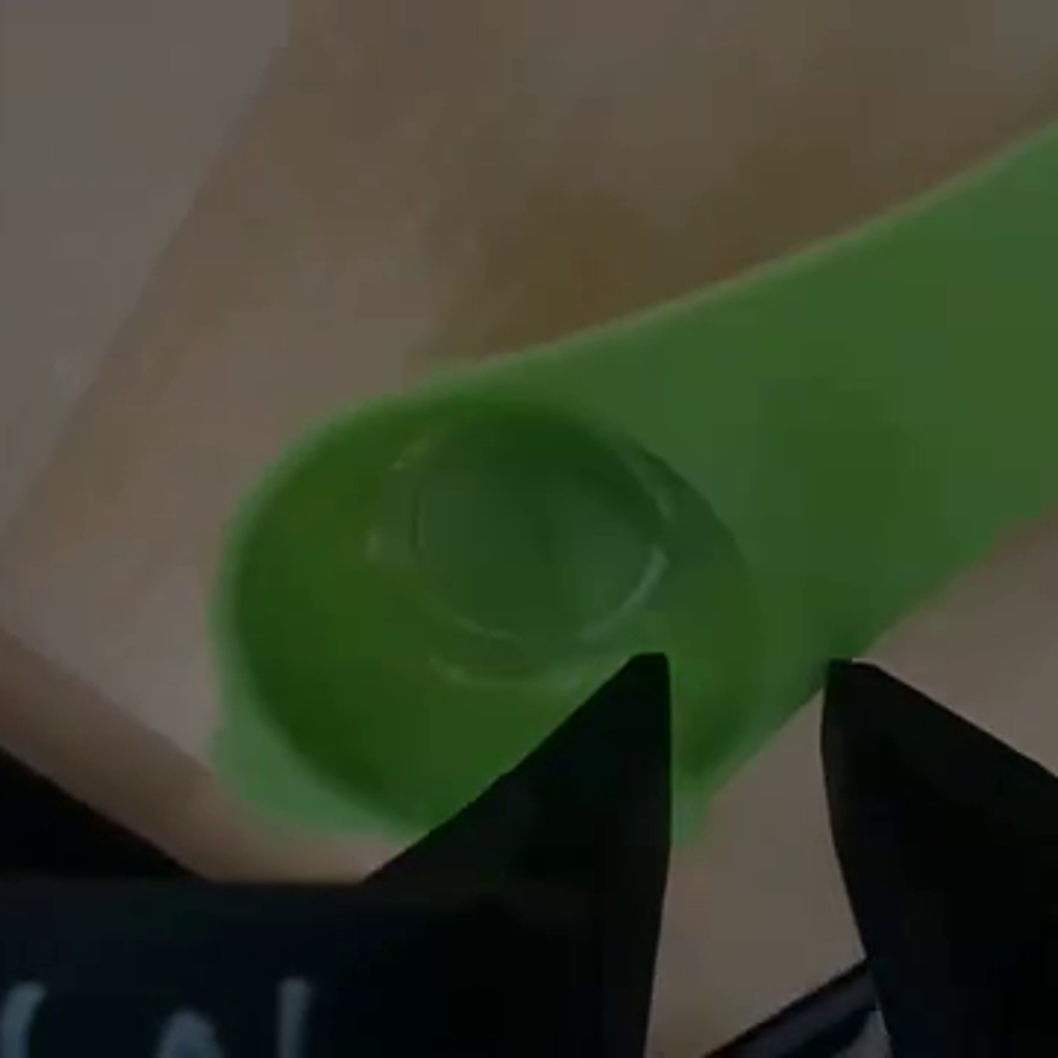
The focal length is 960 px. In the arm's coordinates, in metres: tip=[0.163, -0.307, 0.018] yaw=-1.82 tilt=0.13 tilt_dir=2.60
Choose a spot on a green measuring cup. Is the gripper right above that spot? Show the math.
Green measuring cup: pixel (524, 574)
Spot straight below the gripper: (749, 572)
Error right in the image ≈ -0.031 m
Error up in the image ≈ 0.003 m
Image right, in the arm's axes = (cos(yaw), sin(yaw)) = (cos(-1.82), sin(-1.82)) = (-0.247, -0.969)
Image up, in the arm's axes = (-sin(yaw), cos(yaw)) = (0.969, -0.247)
Move = error right × image right + error up × image up = -0.031 × (-0.247, -0.969) + 0.003 × (0.969, -0.247) = (0.011, 0.029) m
New position = tip + move = (0.163, -0.307) + (0.011, 0.029) = (0.174, -0.278) m
Distance to move = √(0.011² + 0.029²) = 0.031 m
Lined up (within 0.02 m)? 0.031 ≥ 0.02, so no
